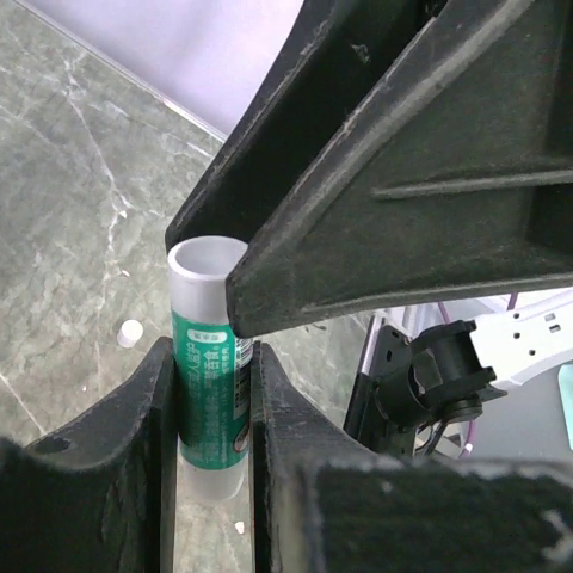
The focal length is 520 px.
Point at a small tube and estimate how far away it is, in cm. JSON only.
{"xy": [210, 351], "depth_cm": 11.2}
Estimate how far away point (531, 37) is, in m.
0.10
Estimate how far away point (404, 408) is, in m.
0.54
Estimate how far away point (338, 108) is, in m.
0.13
